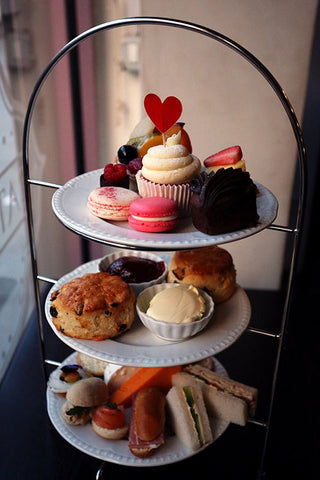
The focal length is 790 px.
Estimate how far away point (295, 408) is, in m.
0.932
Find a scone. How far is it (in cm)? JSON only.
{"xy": [93, 307], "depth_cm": 74.8}
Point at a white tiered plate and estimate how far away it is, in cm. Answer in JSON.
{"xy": [136, 239], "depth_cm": 68.6}
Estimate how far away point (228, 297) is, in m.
0.830
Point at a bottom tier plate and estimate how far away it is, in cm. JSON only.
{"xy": [121, 447], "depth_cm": 80.2}
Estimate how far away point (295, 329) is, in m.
1.084
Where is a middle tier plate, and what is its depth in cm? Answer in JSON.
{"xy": [153, 345], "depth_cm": 75.6}
